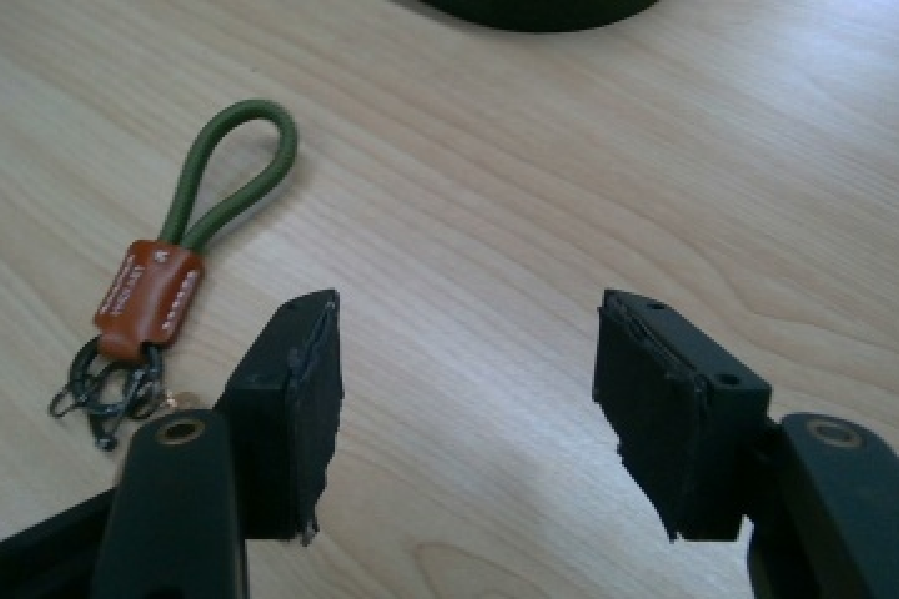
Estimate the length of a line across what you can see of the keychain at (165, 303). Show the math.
Actual size: about 12.6 cm
Endpoints: (95, 442), (266, 103)
Size in the image = sqrt((266 - 95)^2 + (442 - 103)^2) = 380 px
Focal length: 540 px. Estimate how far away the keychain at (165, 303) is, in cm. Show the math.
Distance from the camera = focal length * actual size / size in the image = 540 * 12.6 / 380 = 17.9 cm
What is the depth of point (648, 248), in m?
0.185
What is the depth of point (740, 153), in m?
0.200
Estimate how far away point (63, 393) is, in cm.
17.1
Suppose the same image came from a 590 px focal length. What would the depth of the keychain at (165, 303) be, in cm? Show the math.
Distance from the camera = focal length * actual size / size in the image = 590 * 12.6 / 380 = 19.6 cm
